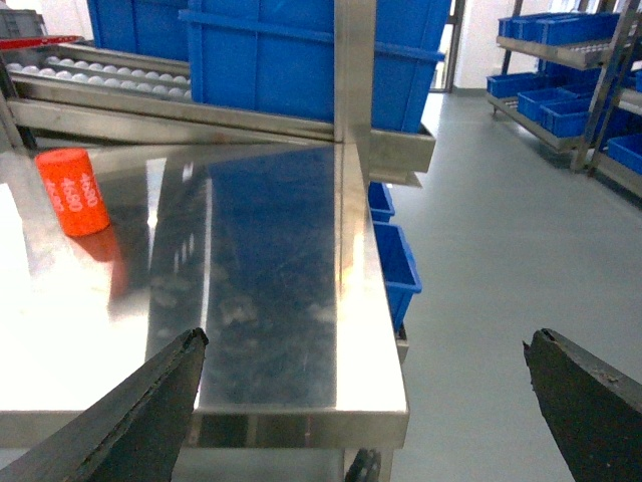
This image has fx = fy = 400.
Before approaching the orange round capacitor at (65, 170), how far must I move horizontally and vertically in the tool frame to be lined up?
Left: 27.7 cm; down: 6.2 cm.
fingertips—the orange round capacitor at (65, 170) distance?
41.7 cm.
